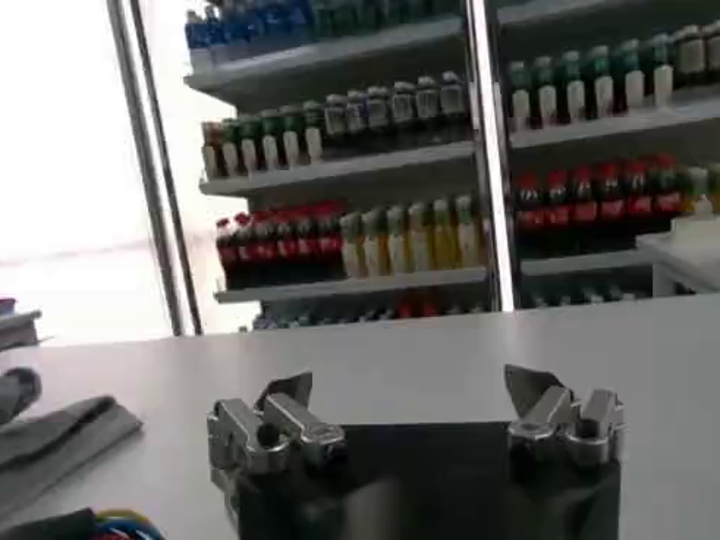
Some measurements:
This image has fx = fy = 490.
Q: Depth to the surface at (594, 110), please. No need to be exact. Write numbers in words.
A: four feet
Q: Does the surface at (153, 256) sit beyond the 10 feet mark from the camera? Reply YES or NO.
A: NO
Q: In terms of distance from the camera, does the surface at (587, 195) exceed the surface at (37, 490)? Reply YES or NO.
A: YES
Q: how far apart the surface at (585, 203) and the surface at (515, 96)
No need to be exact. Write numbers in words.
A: one foot
